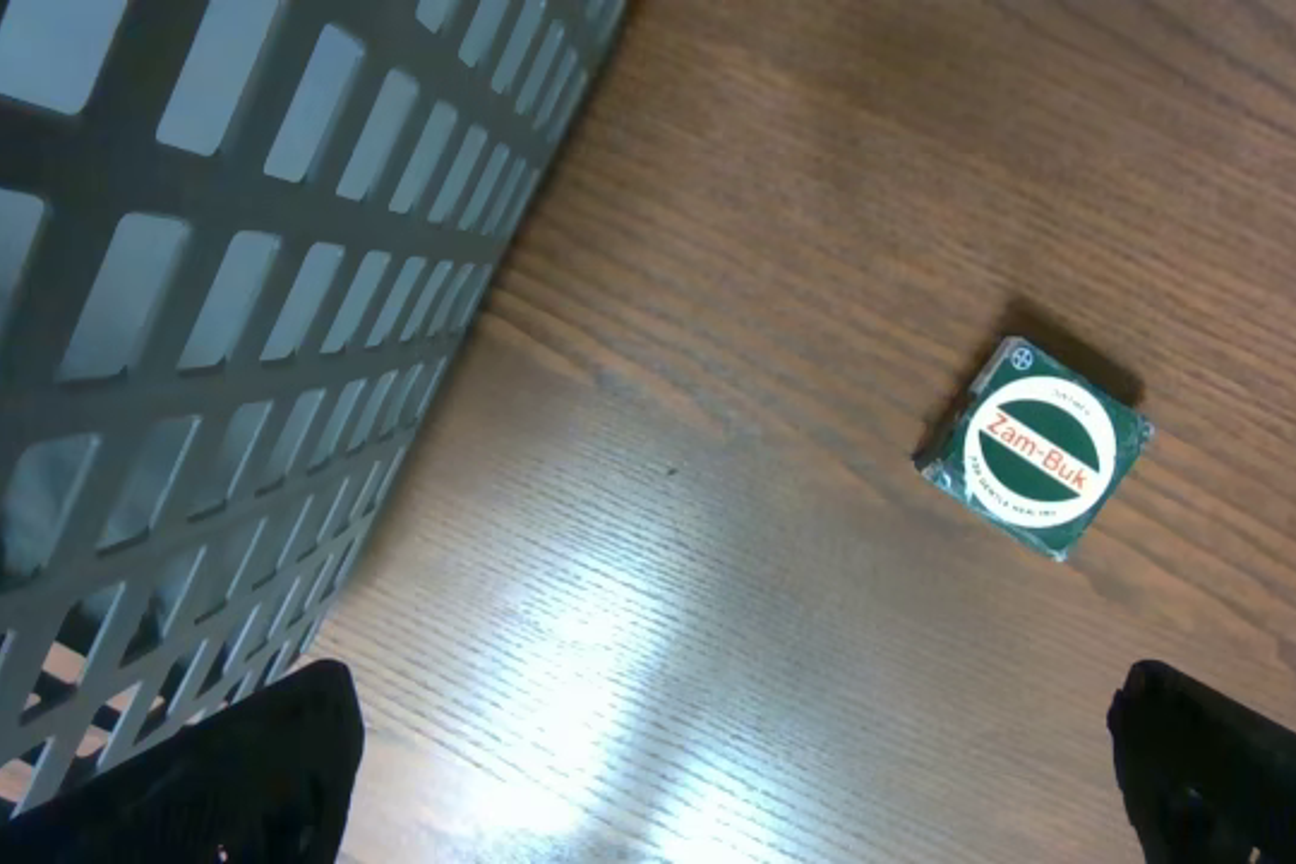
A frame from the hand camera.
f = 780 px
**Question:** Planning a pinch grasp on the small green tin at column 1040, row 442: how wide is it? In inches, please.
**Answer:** It's about 2.5 in across.

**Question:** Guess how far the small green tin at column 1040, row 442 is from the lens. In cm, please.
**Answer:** Close to 28.6 cm.

